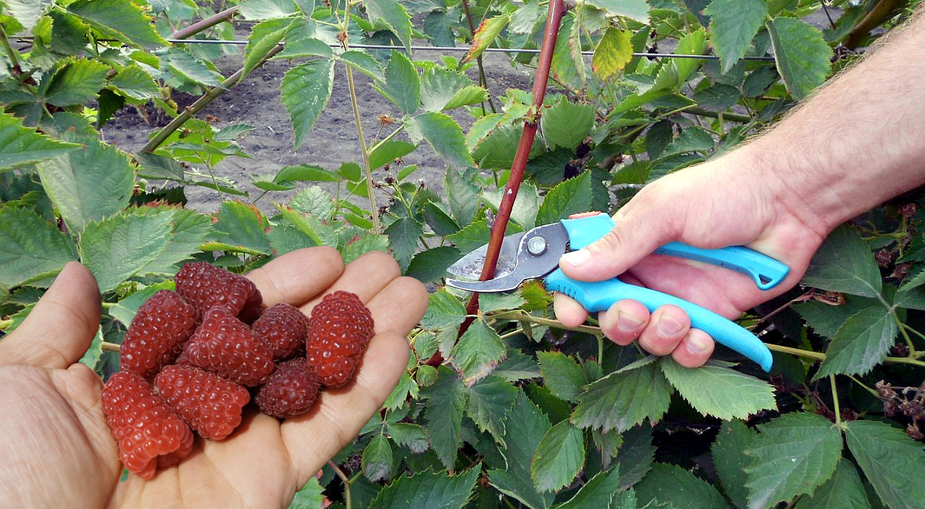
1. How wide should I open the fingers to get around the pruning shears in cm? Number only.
5.1
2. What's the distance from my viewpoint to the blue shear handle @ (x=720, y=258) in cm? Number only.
49.9
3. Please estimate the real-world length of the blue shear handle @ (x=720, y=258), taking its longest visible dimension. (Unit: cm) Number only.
13.0
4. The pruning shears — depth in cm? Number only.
47.3
